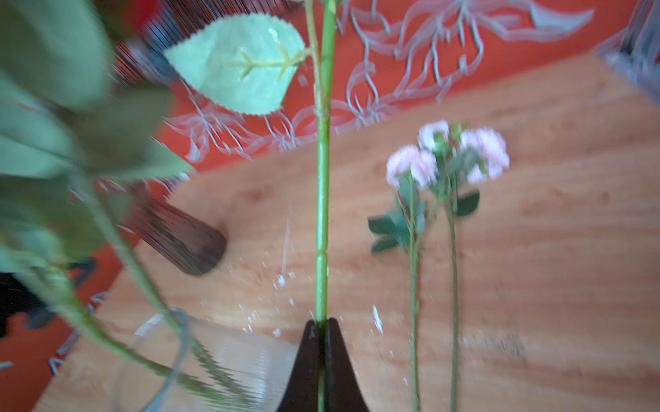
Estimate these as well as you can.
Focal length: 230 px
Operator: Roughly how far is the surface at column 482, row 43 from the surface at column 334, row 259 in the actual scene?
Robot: 46.1 cm.
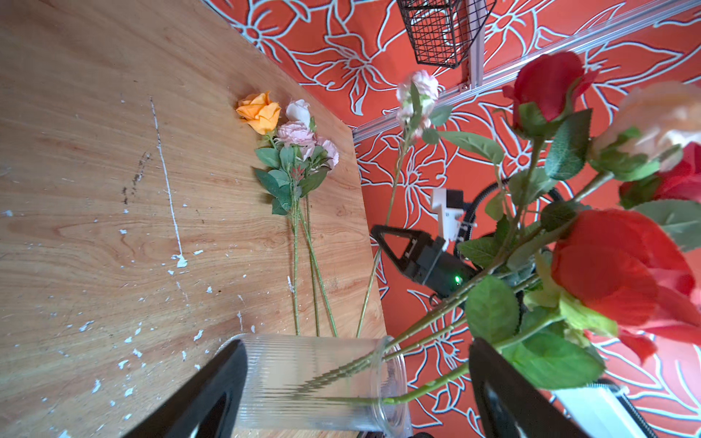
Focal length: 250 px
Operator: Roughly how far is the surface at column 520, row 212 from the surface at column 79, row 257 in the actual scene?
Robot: 35.2 cm.
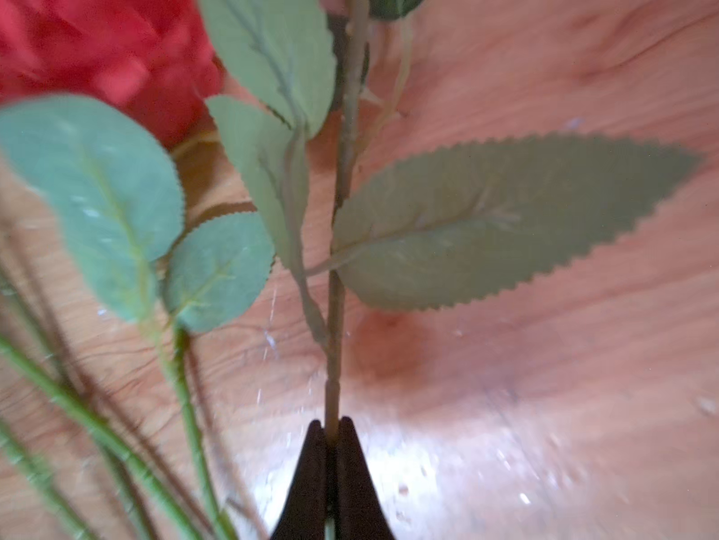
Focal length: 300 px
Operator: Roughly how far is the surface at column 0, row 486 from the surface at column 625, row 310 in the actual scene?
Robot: 28.3 cm.
